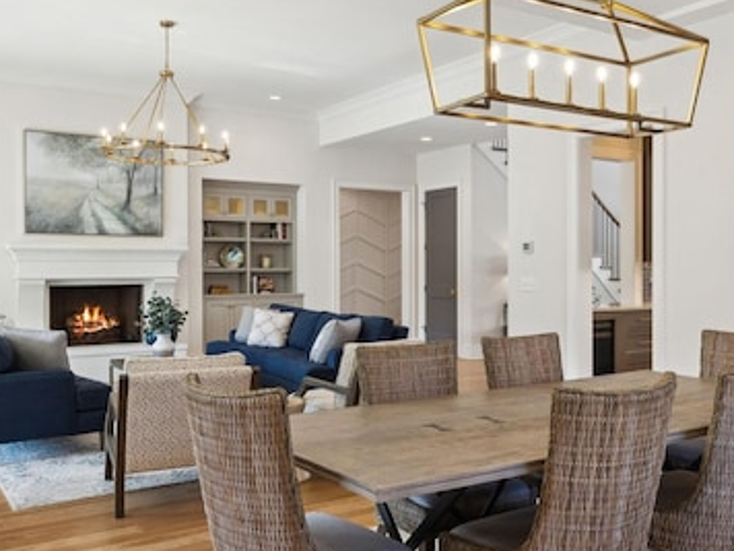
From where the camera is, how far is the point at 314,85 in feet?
26.8

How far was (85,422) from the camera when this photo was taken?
5040 mm

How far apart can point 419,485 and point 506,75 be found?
523 centimetres

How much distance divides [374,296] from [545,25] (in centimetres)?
525

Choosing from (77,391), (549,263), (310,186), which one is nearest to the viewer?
(77,391)

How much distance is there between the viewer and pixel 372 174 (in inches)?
401

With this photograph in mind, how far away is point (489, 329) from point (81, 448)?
5.95 metres

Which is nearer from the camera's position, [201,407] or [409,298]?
[201,407]

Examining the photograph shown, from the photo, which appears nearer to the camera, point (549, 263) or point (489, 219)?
point (549, 263)

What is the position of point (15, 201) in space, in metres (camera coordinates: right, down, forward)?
(-3.46, -0.73, 7.94)

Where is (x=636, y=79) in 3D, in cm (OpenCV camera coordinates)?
(101, -73, 291)

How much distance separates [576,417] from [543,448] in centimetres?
39

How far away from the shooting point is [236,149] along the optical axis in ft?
30.3

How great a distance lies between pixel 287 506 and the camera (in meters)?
1.96

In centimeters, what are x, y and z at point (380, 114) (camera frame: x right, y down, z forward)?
(15, -175, 858)

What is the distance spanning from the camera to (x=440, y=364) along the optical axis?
3.36 m

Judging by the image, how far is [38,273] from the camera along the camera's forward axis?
791cm

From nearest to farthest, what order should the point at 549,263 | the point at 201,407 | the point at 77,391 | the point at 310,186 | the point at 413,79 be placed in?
the point at 201,407
the point at 77,391
the point at 549,263
the point at 413,79
the point at 310,186

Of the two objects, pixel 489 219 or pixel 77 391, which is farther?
pixel 489 219

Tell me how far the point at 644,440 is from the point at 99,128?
24.5 ft

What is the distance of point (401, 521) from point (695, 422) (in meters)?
1.09

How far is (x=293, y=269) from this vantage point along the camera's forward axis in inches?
387

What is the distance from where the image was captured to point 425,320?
420 inches
